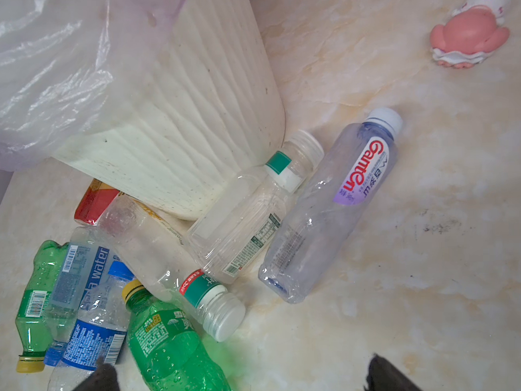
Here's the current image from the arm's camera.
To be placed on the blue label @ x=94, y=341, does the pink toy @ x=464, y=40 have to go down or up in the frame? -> Down
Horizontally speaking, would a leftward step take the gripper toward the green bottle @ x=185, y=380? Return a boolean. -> True
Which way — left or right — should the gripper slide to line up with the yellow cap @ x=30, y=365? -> Left
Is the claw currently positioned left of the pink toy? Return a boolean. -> True
